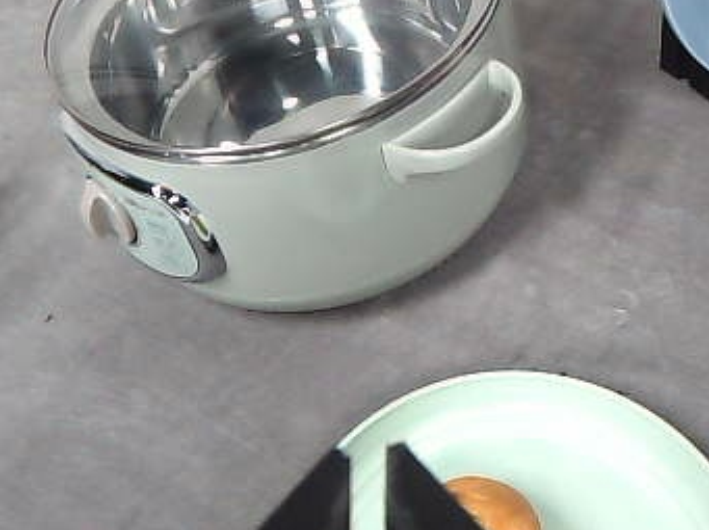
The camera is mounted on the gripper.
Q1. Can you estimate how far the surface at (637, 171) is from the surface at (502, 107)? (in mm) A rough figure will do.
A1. about 129 mm

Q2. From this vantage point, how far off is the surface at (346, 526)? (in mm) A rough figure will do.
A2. about 97 mm

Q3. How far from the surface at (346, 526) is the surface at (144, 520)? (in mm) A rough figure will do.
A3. about 395 mm

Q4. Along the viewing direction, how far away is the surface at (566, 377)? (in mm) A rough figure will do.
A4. about 437 mm

